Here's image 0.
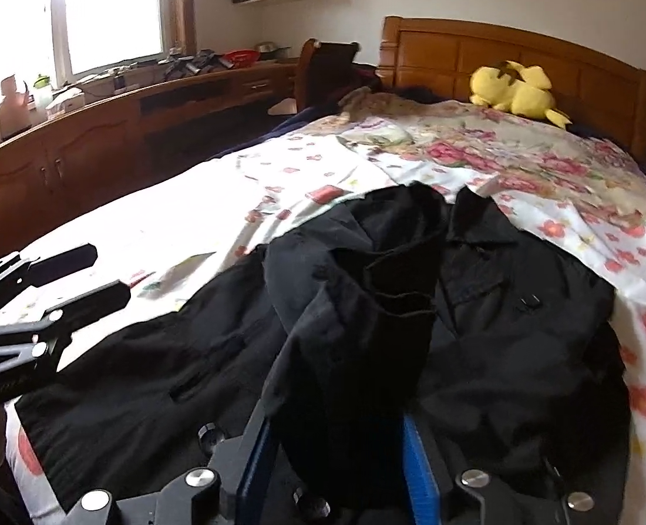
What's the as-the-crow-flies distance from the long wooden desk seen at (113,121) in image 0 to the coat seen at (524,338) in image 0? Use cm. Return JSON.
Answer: {"answer_cm": 130.6}
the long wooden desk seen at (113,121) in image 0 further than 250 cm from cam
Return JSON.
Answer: {"answer": false}
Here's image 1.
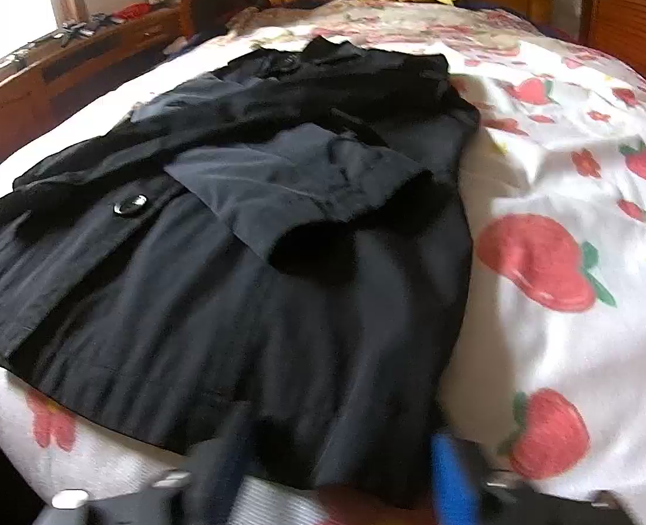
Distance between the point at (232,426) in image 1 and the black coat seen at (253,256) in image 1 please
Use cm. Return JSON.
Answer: {"answer_cm": 9.4}
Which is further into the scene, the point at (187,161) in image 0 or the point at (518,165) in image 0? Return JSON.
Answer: {"answer": "point at (187,161) in image 0"}
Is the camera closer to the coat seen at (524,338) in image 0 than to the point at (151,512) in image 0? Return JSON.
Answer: {"answer": false}
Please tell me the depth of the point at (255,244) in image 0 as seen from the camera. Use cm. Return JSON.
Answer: {"answer_cm": 49.8}
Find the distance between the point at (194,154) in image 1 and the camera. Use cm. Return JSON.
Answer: {"answer_cm": 26.2}
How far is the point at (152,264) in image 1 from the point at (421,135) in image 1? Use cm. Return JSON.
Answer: {"answer_cm": 21.6}
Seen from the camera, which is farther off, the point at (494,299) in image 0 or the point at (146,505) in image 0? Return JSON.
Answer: {"answer": "point at (494,299) in image 0"}
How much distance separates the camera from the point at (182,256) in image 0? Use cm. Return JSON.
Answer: {"answer_cm": 47.1}
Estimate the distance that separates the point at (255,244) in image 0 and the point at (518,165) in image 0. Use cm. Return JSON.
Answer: {"answer_cm": 81.6}
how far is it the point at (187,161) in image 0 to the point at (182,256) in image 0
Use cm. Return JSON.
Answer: {"answer_cm": 109.0}
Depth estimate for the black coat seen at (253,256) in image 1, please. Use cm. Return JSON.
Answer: {"answer_cm": 17.4}
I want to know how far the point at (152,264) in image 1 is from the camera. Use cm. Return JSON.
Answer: {"answer_cm": 18.4}
